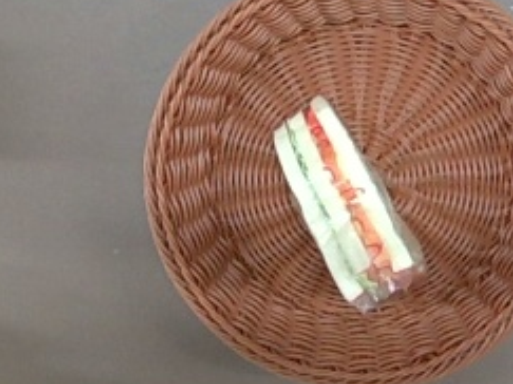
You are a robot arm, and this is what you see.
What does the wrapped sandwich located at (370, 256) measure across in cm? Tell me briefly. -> I'd estimate 5.5 cm.
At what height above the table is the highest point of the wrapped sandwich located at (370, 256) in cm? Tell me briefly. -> It reaches 13.0 cm.
